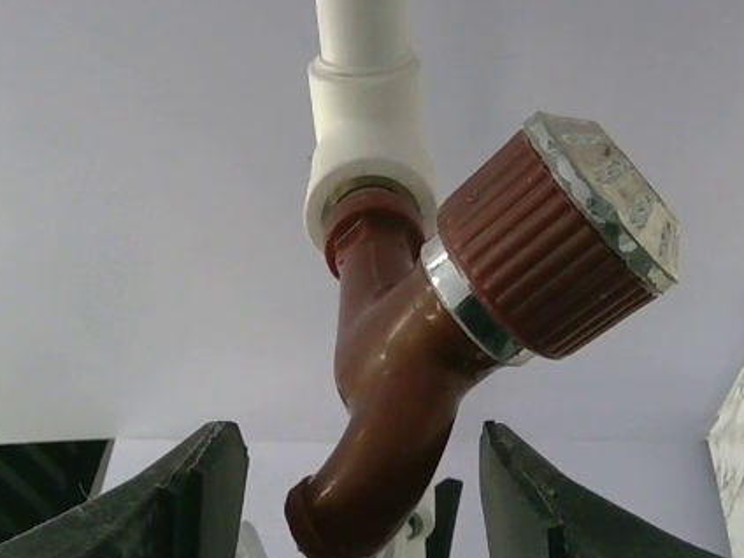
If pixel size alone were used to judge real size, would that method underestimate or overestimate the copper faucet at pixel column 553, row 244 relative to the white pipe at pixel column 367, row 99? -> overestimate
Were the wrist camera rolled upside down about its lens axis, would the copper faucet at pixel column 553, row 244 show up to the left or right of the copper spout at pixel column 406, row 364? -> left
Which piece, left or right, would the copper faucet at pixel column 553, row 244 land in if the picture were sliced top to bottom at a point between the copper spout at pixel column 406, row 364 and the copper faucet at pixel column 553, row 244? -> right
